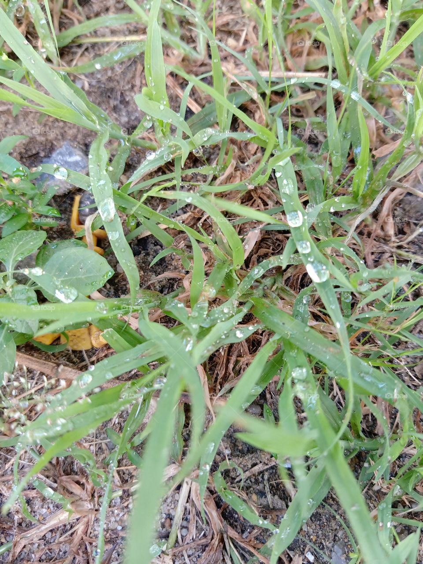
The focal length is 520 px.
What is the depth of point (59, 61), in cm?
26.9
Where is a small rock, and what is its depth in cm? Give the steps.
Position in the image: (65, 162)
Edge pixels: (48, 185), (79, 149)
Apparent size = √((79 − 48)² + (185 − 149)²) = 48 px
Actual size ≈ 2.4 cm
Distance from the camera = focal length × actual size / apparent size = 520 × 2.4 / 48 = 26.0 cm
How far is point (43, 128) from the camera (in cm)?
26.6
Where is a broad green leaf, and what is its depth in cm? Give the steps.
Position in the image: (72, 273)
Edge pixels: (32, 279), (109, 267)
Apparent size = √((109 − 32)² + (279 − 267)²) = 78 px
Actual size ≈ 3.1 cm
Distance from the camera = focal length × actual size / apparent size = 520 × 3.1 / 78 = 20.7 cm
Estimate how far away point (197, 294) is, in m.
0.20
